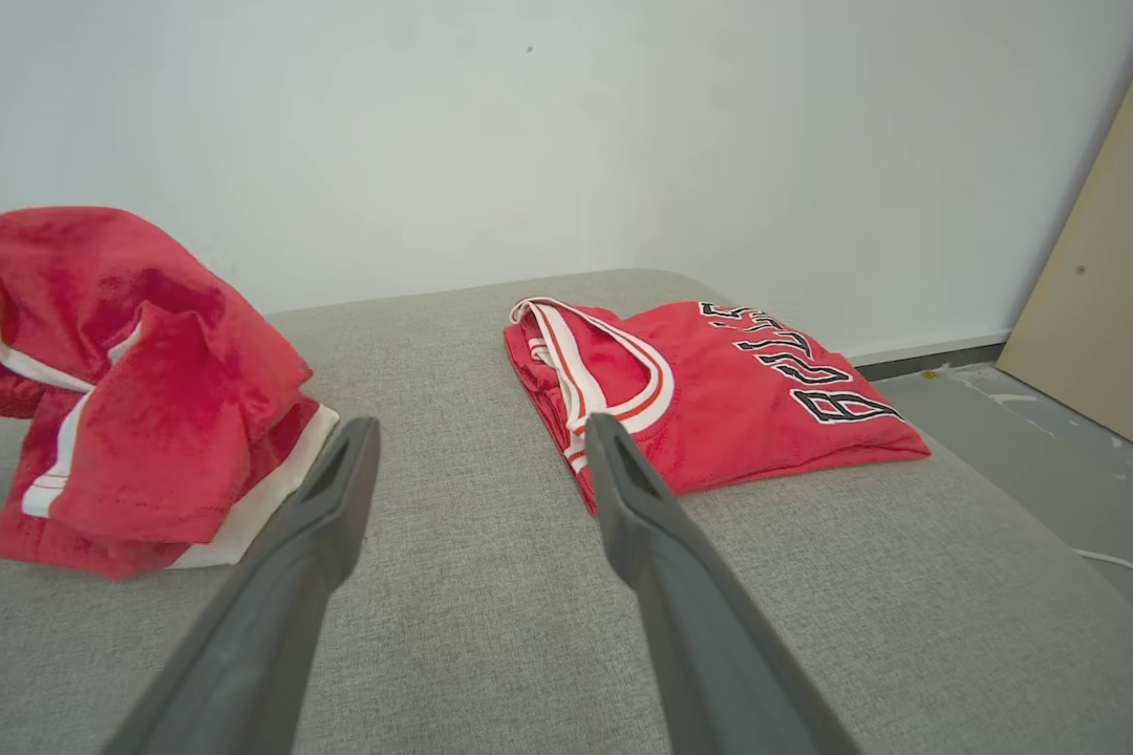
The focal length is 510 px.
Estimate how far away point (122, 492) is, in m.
0.19
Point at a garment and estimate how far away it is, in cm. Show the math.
Location: (95, 339)
Edge pixels: (62, 208), (196, 565)
Size in the image = √((196 - 62)² + (565 - 208)²) = 381 px
Real size ≈ 17.1 cm
Distance = focal length × real size / size in the image = 510 × 17.1 / 381 = 22.9 cm
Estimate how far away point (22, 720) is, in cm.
17.7
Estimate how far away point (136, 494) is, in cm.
18.7
